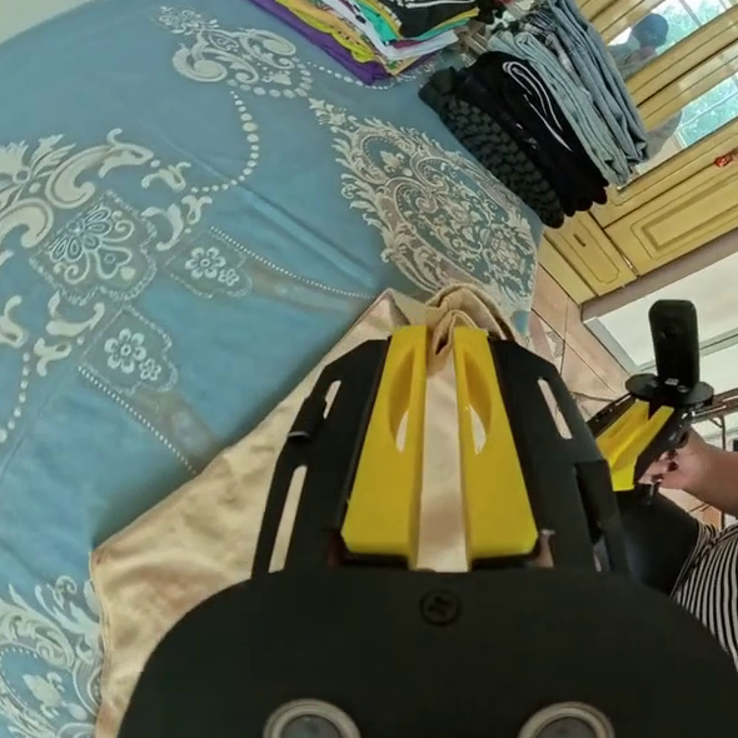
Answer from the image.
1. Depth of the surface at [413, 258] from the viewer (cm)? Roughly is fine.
56 cm
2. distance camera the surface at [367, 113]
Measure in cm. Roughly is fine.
62 cm
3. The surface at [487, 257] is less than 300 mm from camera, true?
No
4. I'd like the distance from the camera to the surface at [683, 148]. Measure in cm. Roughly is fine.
106 cm
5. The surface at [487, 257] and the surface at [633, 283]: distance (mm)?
1988 mm
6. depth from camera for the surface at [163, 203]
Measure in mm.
393 mm
